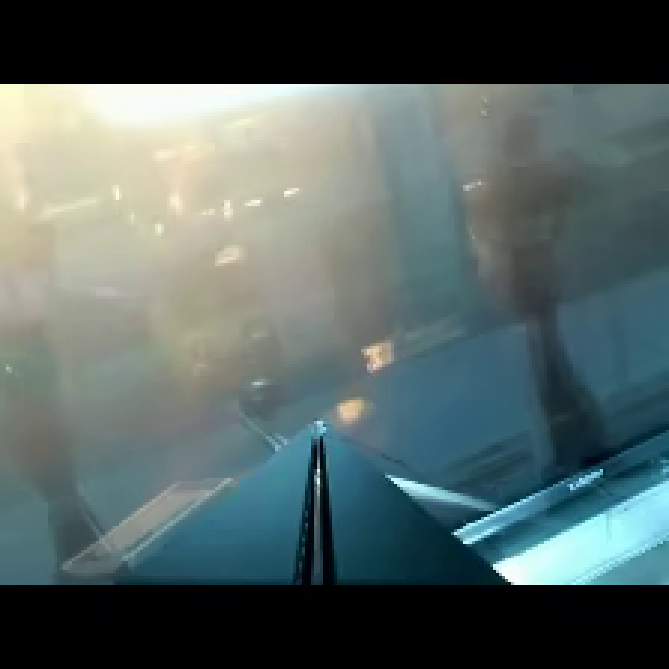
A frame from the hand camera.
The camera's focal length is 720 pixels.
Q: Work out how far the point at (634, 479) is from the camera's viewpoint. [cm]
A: Roughly 48.6 centimeters from the viewpoint.
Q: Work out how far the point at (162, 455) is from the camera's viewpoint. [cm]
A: Approximately 37.3 centimeters.
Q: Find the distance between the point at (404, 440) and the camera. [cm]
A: Estimated at 42.3 centimeters.
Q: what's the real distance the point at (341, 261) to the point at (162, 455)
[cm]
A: 14.1 centimeters or so.
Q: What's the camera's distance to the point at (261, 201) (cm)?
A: The camera is 37.0 centimeters from the point at (261, 201).
